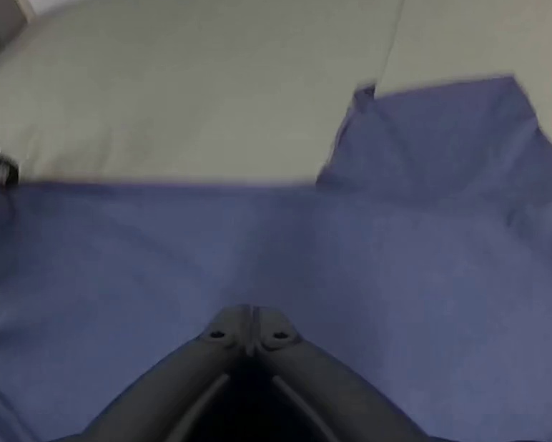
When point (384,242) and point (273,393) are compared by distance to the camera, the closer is point (273,393).
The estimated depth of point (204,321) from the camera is 29.4 cm.
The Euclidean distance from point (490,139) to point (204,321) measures 28.2 cm.
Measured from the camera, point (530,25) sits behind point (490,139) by 8.1 cm.
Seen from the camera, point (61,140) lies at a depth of 49.4 cm.
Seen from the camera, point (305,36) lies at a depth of 49.9 cm.
